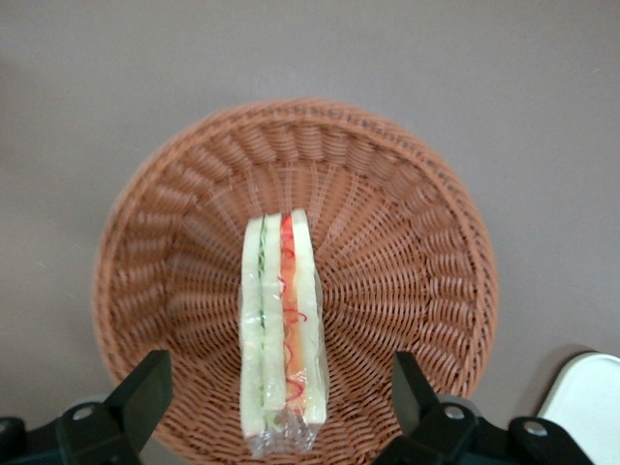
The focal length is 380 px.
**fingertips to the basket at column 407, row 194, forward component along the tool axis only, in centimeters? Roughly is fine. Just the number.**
14

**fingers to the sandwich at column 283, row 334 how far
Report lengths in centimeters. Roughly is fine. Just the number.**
6

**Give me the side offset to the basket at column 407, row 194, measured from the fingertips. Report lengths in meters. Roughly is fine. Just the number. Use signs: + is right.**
0.09

